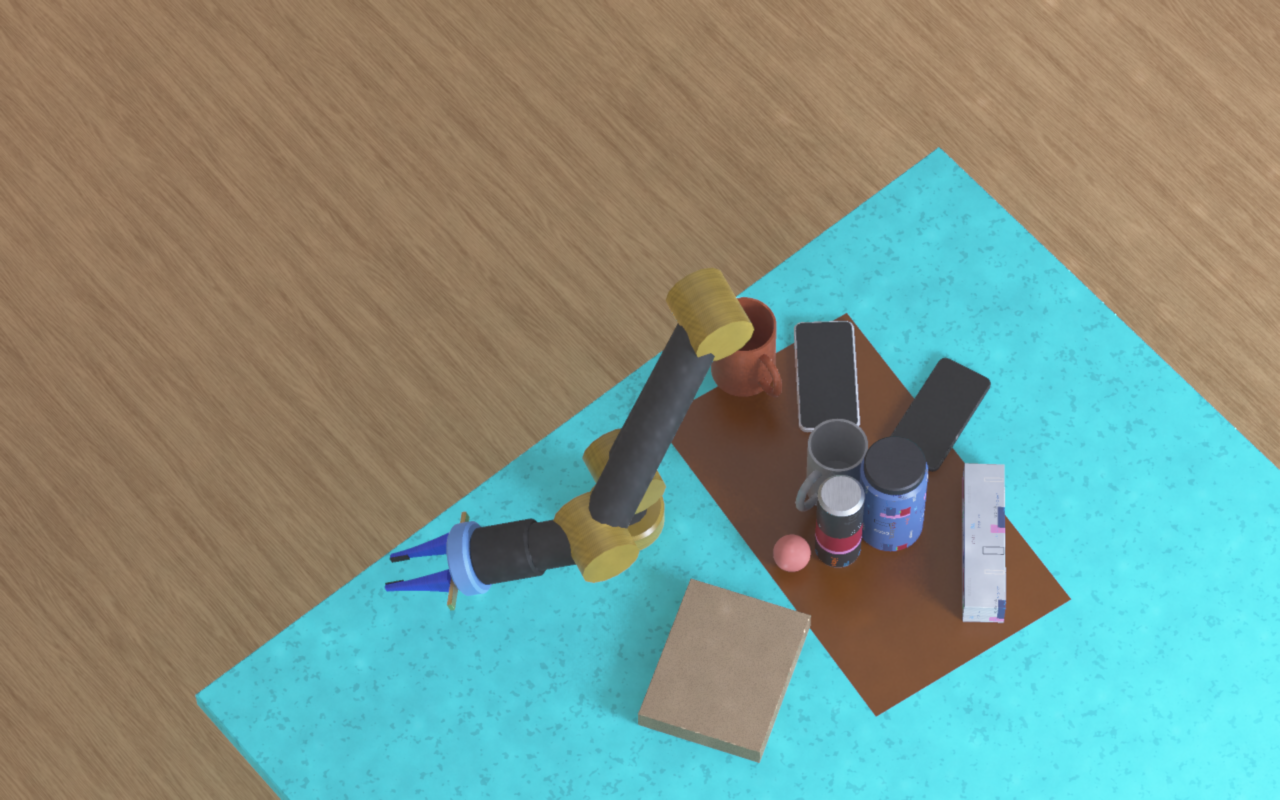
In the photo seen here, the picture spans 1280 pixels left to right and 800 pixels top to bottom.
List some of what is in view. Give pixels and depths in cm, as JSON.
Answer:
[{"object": "mug", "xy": [831, 457], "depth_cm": 496.5}, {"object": "can", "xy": [839, 520], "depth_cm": 480.3}]

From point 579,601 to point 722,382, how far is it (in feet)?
1.066

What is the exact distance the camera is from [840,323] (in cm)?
505.9

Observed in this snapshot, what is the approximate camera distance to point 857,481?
15.793ft

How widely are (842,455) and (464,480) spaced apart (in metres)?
0.839

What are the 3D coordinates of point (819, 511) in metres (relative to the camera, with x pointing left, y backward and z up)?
(-0.203, -4.817, -0.126)

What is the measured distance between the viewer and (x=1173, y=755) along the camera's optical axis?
15.703 ft

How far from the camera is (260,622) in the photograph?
218.57 inches

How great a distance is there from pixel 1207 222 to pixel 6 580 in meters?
1.698

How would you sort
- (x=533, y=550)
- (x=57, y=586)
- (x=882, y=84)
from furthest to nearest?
(x=882, y=84), (x=57, y=586), (x=533, y=550)

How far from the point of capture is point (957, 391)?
501.1 cm

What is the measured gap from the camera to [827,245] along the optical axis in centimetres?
512.3

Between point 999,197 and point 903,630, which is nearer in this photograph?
point 903,630

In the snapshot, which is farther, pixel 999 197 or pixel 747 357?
pixel 999 197

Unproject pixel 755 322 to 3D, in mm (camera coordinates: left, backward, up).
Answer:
(-136, -5008, 91)

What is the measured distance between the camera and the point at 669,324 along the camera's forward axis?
5.768 metres

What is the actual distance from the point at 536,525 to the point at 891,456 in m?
0.420

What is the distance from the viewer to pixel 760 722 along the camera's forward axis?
4.778 metres
